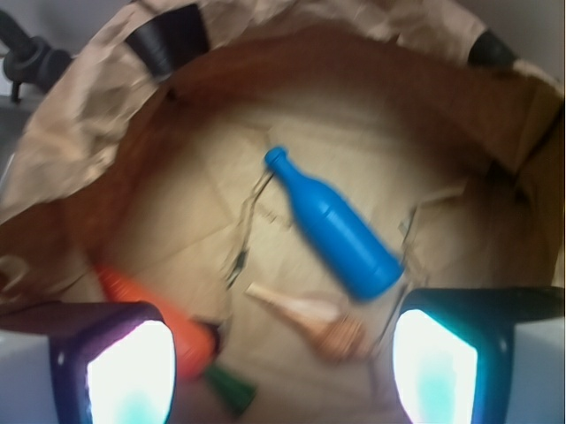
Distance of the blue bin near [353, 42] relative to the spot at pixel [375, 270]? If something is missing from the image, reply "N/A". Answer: N/A
